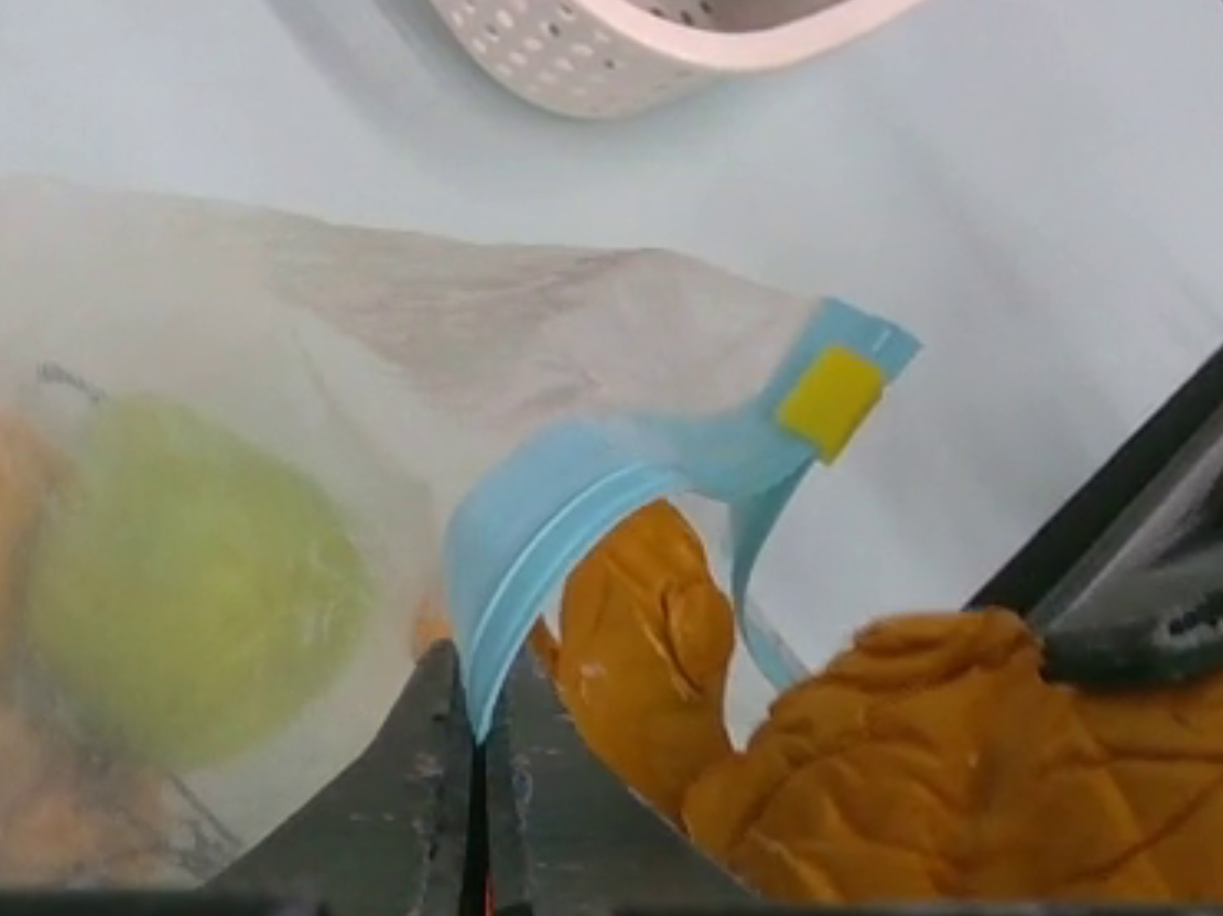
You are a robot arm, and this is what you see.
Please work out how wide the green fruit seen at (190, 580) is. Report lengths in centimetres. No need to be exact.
9 centimetres
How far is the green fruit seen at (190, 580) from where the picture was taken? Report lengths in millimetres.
333 millimetres
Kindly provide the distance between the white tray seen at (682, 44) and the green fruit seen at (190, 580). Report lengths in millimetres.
195 millimetres
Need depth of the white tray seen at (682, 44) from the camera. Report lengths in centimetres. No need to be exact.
35 centimetres
